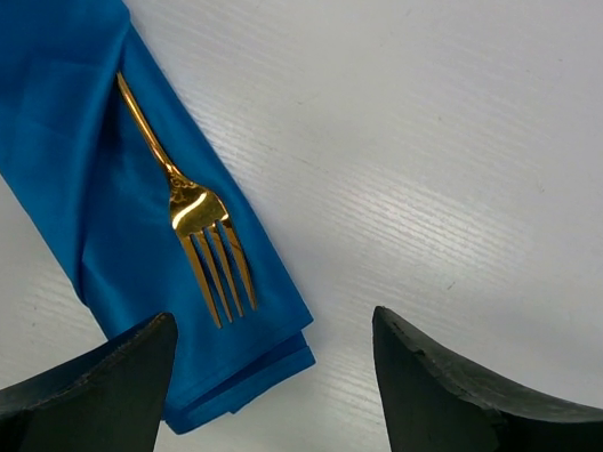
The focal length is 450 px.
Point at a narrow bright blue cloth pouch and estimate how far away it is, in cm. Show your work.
Position in the image: (26, 61)
Opposite edges: (37, 227), (194, 124)
Size in pixels = √((194 - 37)² + (227 - 124)²) = 188 px
True size ≈ 8.3 cm
Depth = focal length · true size / size in pixels = 450 · 8.3 / 188 = 19.9 cm
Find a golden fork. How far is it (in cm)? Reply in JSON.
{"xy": [199, 211], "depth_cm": 20.4}
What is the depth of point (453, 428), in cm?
7.7
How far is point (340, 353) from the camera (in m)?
0.231
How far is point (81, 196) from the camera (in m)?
0.198
